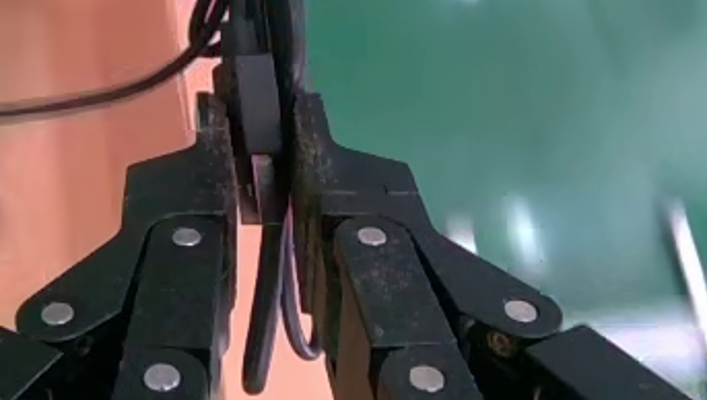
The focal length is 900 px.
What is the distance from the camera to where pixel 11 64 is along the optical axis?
35.7cm

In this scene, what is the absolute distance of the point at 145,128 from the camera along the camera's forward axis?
369 mm

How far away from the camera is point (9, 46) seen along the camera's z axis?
14.09 inches

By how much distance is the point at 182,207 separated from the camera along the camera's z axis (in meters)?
0.12

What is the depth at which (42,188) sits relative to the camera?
35.7 cm
